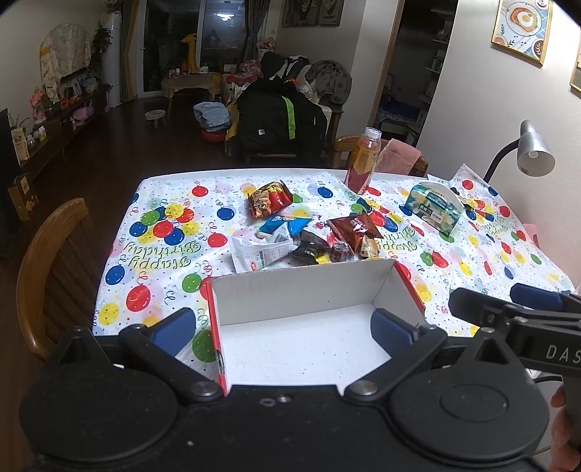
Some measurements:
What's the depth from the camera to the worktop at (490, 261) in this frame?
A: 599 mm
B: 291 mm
A
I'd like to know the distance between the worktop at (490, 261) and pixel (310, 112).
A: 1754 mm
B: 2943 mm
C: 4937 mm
A
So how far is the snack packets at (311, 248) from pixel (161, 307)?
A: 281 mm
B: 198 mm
A
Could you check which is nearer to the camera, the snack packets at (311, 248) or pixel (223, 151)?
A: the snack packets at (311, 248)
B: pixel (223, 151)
A
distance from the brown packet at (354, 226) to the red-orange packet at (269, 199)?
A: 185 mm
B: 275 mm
A
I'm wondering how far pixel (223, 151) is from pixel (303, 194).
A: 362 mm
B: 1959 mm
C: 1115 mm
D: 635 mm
B
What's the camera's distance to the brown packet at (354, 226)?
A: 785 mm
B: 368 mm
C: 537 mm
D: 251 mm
C
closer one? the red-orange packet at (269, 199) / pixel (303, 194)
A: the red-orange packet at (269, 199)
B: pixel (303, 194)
A
